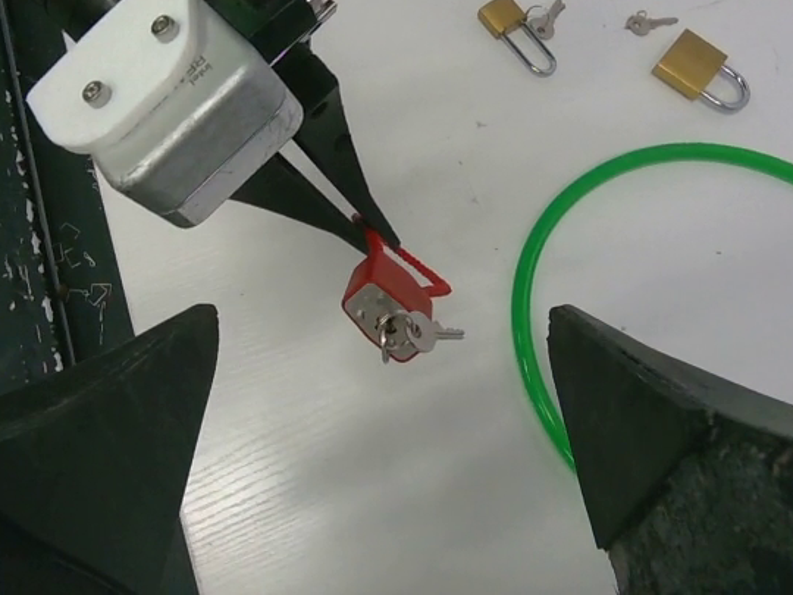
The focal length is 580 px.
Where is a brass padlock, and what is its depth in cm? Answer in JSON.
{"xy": [692, 62], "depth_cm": 43.3}
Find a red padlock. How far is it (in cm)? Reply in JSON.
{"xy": [385, 290], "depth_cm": 19.9}
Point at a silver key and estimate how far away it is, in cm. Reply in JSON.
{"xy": [639, 22], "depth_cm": 45.8}
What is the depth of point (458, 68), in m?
0.434
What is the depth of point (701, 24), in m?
0.465
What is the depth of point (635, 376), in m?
0.097
